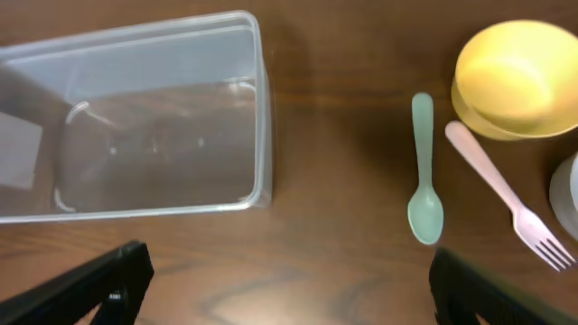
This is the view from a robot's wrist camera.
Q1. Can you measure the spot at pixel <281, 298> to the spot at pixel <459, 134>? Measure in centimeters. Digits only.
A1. 24.7

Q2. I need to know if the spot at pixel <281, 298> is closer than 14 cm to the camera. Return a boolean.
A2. false

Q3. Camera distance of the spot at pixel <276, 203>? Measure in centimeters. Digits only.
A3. 32.0

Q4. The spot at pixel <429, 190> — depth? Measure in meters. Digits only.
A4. 0.292

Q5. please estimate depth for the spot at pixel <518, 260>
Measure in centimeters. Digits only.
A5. 27.1

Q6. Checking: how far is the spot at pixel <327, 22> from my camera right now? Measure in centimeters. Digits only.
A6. 36.2

